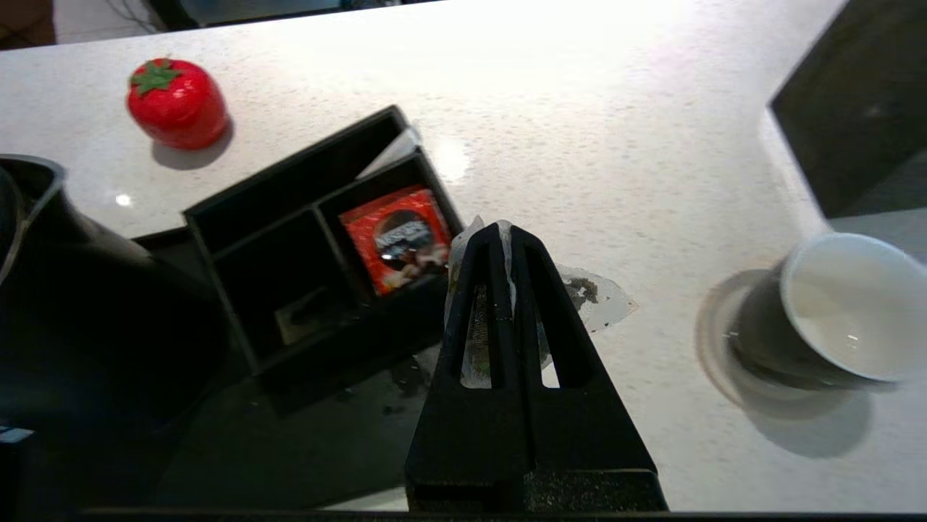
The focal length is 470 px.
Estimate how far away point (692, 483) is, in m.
0.327
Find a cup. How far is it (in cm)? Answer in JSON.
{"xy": [835, 274], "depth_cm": 28.5}
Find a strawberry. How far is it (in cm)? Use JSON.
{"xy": [175, 102], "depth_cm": 39.8}
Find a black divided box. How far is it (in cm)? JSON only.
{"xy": [291, 312], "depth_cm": 36.7}
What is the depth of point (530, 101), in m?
0.459
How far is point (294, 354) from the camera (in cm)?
30.6
